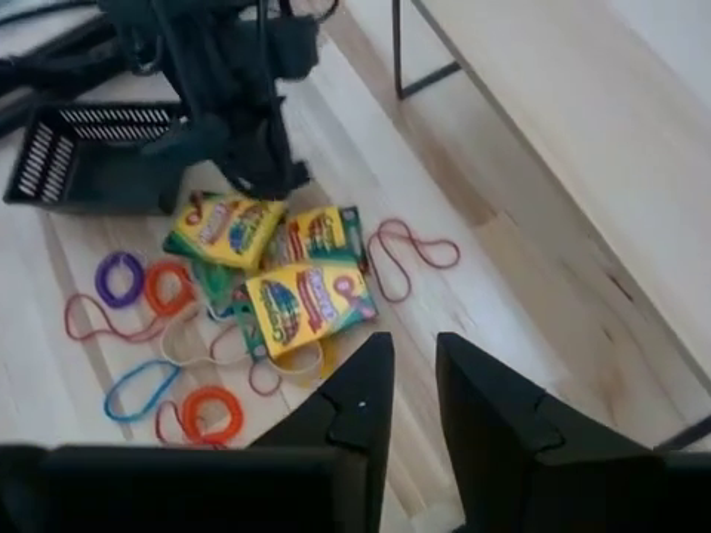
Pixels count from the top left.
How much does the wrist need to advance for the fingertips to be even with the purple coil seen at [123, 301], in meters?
Approx. 0.319 meters.

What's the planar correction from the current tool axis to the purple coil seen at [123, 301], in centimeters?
Go 24.5 centimeters left and 13.4 centimeters down.

